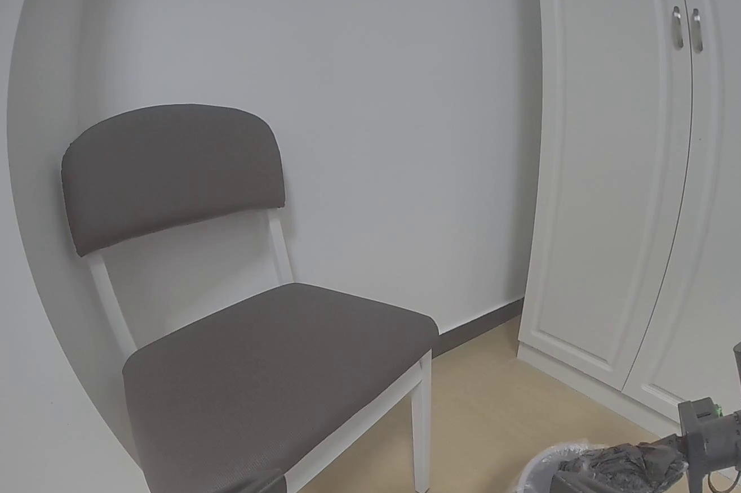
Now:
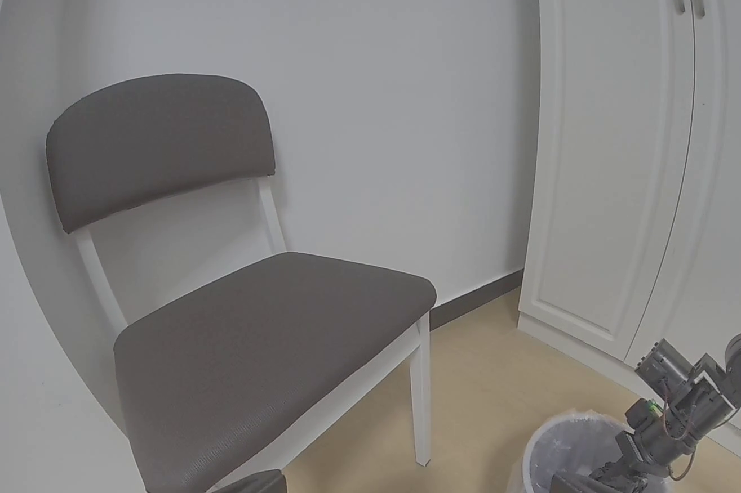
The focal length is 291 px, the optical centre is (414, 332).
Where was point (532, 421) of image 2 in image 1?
[530, 451]
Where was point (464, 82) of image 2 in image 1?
[467, 118]
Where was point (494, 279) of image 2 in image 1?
[494, 308]
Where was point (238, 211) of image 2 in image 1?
[247, 241]
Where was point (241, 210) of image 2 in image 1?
[250, 239]
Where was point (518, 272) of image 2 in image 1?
[518, 301]
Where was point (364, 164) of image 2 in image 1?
[370, 198]
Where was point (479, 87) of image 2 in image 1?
[481, 122]
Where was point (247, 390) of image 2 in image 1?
[258, 424]
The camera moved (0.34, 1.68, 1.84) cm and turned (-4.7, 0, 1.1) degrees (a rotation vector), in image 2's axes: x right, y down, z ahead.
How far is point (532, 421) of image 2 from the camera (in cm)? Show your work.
Same point in image 1: (530, 451)
Lens distortion: too large to triangulate
Depth by eye ~ 71.5 cm
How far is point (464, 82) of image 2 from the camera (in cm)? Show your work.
Same point in image 1: (467, 118)
Lens distortion: too large to triangulate
Depth by eye ~ 69.2 cm
